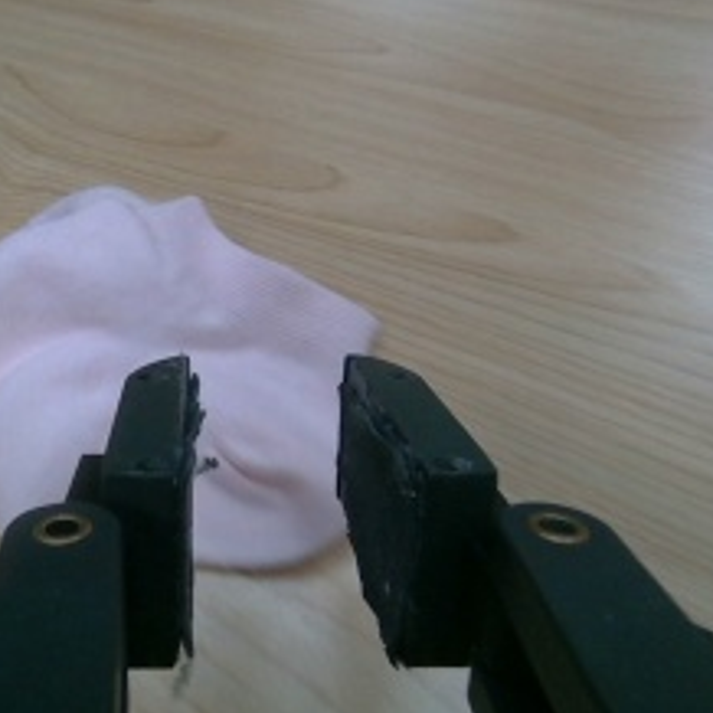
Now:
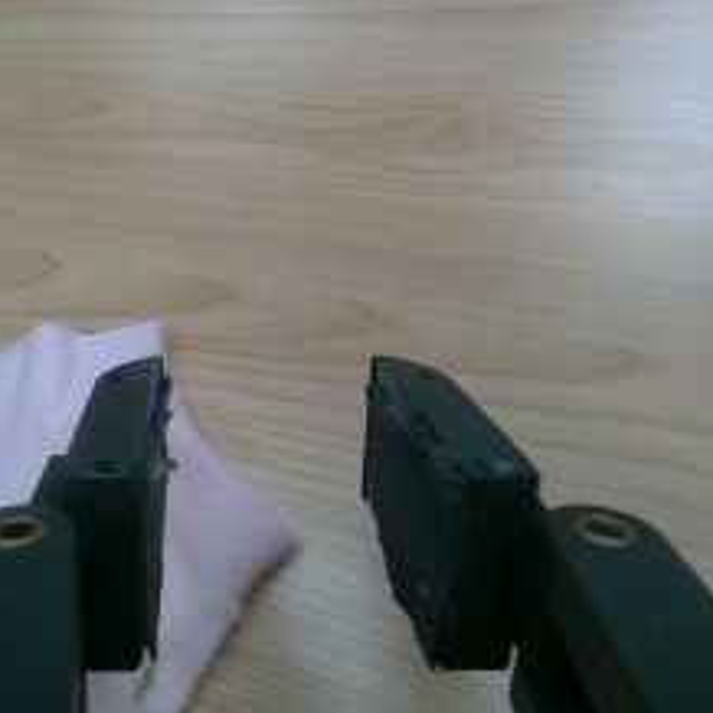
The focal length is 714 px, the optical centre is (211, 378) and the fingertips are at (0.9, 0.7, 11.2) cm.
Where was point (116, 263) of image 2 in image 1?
[402, 188]
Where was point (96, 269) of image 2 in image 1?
[383, 190]
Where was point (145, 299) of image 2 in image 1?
[431, 224]
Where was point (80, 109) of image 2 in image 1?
[359, 47]
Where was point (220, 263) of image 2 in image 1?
[503, 207]
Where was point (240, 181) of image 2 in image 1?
[522, 141]
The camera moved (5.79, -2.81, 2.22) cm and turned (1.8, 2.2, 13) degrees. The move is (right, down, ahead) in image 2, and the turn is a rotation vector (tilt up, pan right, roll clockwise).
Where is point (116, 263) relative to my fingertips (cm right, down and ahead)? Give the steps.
Same point in image 1: (402, 188)
Lens distortion: small
With the camera's turn undone = (402, 188) rotated by (-1.8, -2.2, -13) degrees = (328, 179)
Disparity in x = 328 - 116 = 212 px
Pixels from centre = 328 - 211 = 117 px
Depth = (focal length * move right - pixels from centre * move ahead) / disparity = (714 * 5.79 - 117 * 2.22) / 212 = (4134.06 - 259.74) / 212 = 3874.32 / 212 = 18.3 cm
Right of the camera = (x - centre x) * depth / focal length = (116 - 211) * 18.3 / 714 = -2.4 cm
Down from the camera = (y - centre y) * depth / focal length = (263 - 378) * 18.3 / 714 = -2.9 cm
Offset = (right, down, depth) - fingertips = (-2.4, -2.9, 18.3) - (0.9, 0.7, 11.2) = (-3.3, -3.6, 7.1) cm
Would the fingertips close on that exact spot? no
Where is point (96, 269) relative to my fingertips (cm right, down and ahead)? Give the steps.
Same point in image 1: (383, 190)
Lens distortion: small
With the camera's turn undone = (383, 190) rotated by (-1.8, -2.2, -13) degrees = (310, 185)
Disparity in x = 310 - 96 = 214 px
Pixels from centre = 310 - 211 = 99 px
Depth = (focal length * move right - pixels from centre * move ahead) / disparity = (714 * 5.79 - 99 * 2.22) / 214 = (4134.06 - 219.78) / 214 = 3914.28 / 214 = 18.3 cm
Right of the camera = (x - centre x) * depth / focal length = (96 - 211) * 18.3 / 714 = -2.9 cm
Down from the camera = (y - centre y) * depth / focal length = (269 - 378) * 18.3 / 714 = -2.8 cm
Offset = (right, down, depth) - fingertips = (-2.9, -2.8, 18.3) - (0.9, 0.7, 11.2) = (-3.8, -3.5, 7.1) cm
Would the fingertips close on that exact spot? no
